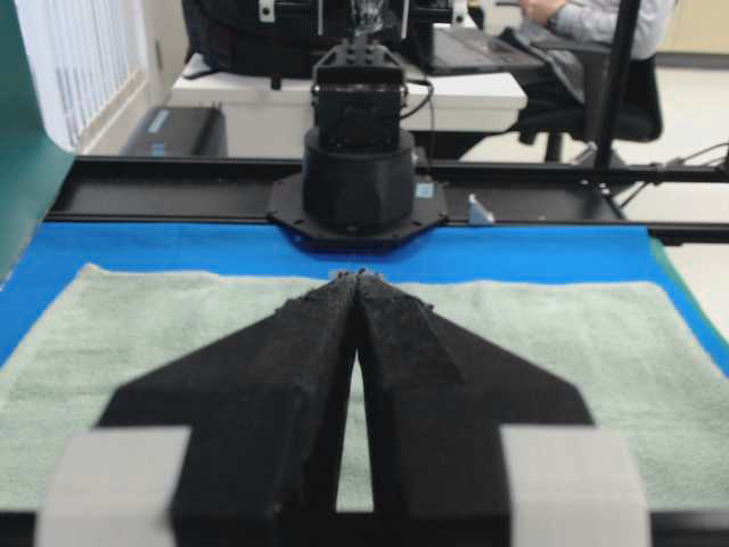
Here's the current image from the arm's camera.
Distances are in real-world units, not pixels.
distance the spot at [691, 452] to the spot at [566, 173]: 34.6 inches
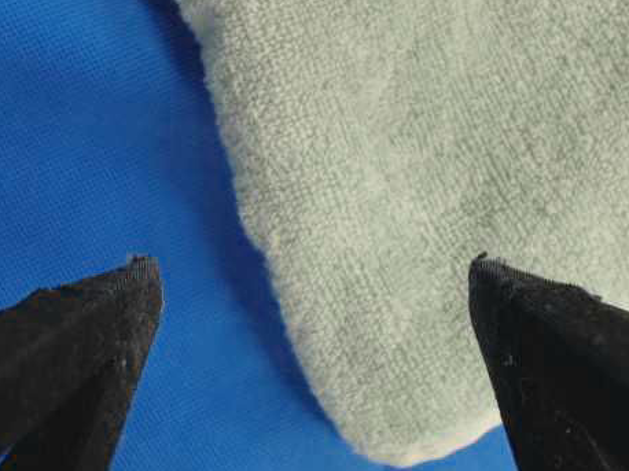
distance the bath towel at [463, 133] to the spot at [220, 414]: 4.4 inches
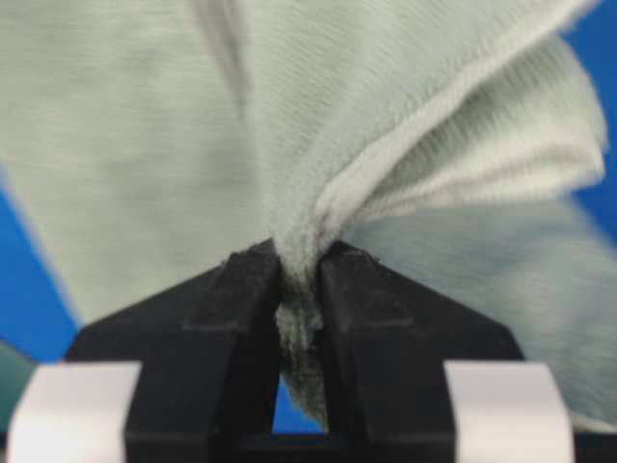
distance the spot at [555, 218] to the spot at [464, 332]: 6.0 inches
